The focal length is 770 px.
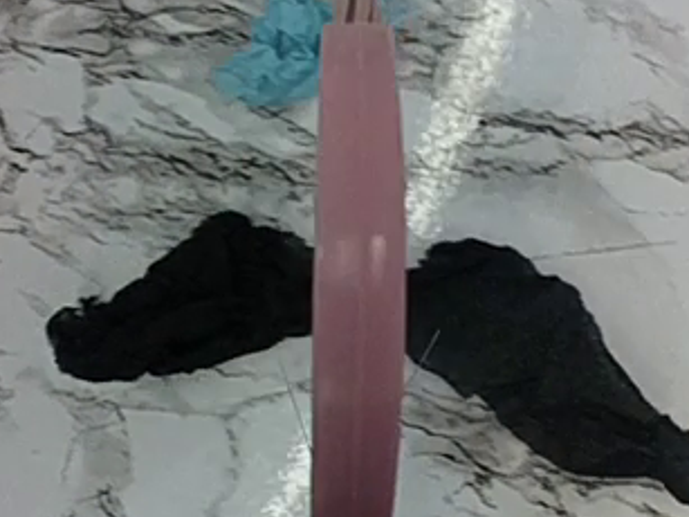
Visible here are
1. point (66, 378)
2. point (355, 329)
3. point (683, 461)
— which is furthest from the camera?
point (66, 378)

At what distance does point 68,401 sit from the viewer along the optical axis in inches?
10.77

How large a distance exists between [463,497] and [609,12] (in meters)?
0.180

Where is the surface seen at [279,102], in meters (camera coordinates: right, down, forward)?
(-0.023, -0.054, 0.265)

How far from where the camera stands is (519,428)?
0.846ft

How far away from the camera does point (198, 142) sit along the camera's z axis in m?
0.270

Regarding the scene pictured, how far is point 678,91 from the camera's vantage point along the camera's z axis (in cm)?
25.6

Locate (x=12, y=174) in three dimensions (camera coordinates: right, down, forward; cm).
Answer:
(-12.7, -3.2, 27.7)

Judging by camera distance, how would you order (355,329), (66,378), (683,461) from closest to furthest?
1. (355,329)
2. (683,461)
3. (66,378)

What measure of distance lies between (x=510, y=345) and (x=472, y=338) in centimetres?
1.3

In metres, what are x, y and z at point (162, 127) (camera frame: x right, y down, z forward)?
(-0.065, -0.047, 0.271)

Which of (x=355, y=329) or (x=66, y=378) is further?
(x=66, y=378)

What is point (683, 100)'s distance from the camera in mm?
256

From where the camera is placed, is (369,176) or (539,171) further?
(539,171)

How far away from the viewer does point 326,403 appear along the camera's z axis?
0.263ft

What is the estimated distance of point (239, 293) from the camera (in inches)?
10.44

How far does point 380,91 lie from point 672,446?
0.707ft

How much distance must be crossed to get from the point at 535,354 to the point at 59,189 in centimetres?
18.1

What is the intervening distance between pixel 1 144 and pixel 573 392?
0.756 feet

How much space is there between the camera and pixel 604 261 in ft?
0.845

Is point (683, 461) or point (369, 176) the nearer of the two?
point (369, 176)

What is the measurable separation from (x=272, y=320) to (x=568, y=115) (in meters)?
0.125

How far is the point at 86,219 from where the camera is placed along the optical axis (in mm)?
274
